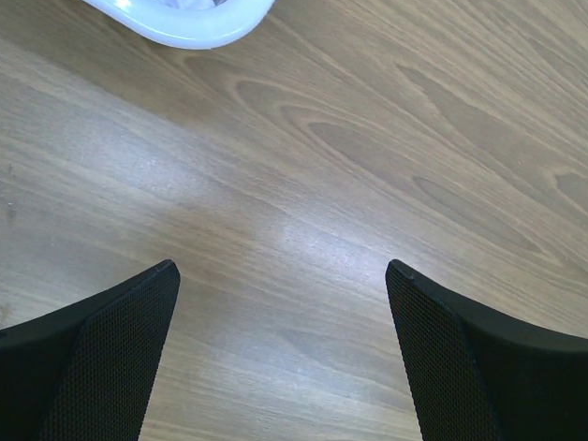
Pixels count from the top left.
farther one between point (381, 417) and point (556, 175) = point (556, 175)
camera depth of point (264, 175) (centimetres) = 25.4
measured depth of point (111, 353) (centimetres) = 9.8
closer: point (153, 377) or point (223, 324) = point (153, 377)
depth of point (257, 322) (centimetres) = 25.6
